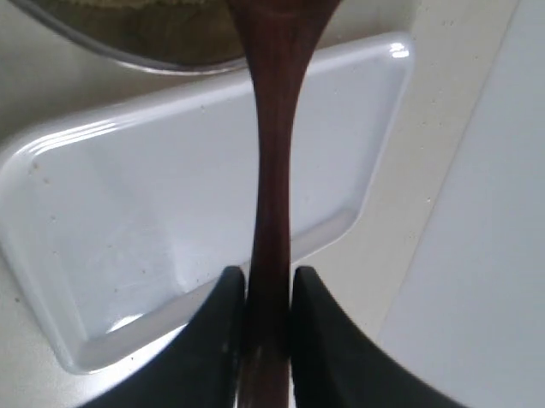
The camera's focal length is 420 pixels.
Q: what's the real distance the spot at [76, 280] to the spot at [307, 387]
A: roughly 18.9 cm
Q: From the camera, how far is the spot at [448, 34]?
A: roughly 31.3 cm
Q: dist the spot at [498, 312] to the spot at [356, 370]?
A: roughly 51.3 cm
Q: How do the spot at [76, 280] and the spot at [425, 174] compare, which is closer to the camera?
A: the spot at [76, 280]
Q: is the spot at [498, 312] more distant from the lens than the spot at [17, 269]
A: yes
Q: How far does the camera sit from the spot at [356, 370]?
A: roughly 7.1 cm
